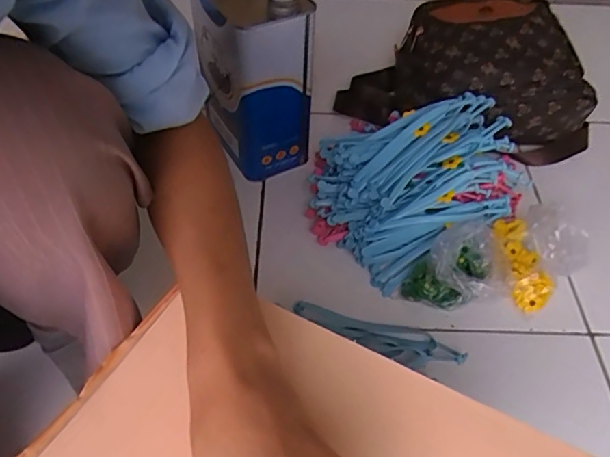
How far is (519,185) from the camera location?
2.260ft

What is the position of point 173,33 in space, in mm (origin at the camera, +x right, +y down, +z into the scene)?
(-80, -119, 311)

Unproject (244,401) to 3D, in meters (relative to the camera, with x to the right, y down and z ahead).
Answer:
(-0.028, 0.079, 0.233)

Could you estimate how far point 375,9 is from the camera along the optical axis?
1.023 meters

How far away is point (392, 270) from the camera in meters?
0.633

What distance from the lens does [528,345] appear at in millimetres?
590

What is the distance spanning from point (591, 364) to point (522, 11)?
0.486 m

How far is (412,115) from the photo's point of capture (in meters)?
0.653

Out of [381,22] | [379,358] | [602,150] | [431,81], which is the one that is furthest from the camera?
[381,22]

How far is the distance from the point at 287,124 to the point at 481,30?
12.00 inches

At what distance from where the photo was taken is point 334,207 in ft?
2.144

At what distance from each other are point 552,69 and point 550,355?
0.372 metres

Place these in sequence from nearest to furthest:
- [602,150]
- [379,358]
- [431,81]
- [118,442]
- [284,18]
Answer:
[118,442], [379,358], [284,18], [431,81], [602,150]

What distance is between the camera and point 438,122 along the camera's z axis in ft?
2.084

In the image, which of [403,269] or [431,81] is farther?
[431,81]

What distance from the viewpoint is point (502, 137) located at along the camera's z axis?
2.004 ft

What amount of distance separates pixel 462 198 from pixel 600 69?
74.8cm

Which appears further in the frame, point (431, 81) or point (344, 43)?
point (344, 43)

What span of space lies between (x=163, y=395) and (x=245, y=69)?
0.422m

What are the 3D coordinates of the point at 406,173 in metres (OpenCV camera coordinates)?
(0.126, -0.068, 0.630)

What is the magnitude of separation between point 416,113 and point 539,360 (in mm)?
331

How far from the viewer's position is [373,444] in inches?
10.79

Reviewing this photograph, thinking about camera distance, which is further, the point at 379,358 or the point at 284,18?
the point at 284,18
